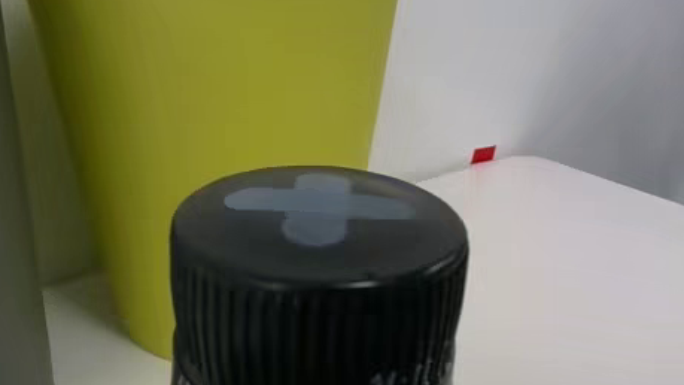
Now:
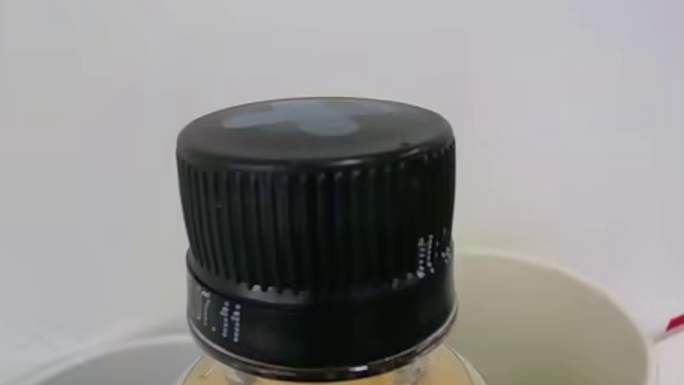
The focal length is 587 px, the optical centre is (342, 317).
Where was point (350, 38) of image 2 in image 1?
out of view
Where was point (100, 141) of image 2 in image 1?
out of view
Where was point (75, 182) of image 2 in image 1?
out of view
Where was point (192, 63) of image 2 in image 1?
out of view
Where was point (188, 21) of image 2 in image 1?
out of view
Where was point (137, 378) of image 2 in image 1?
out of view
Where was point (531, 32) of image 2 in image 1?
out of view
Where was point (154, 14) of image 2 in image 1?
out of view
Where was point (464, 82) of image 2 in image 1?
out of view
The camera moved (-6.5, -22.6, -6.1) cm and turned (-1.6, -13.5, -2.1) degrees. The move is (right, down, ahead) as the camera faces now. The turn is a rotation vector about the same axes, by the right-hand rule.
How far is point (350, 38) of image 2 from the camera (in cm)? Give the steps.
In image 1: out of view, so can't triangulate
Depth ≈ 36.3 cm
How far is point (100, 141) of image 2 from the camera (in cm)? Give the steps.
In image 1: out of view, so can't triangulate
Depth ≈ 32.4 cm
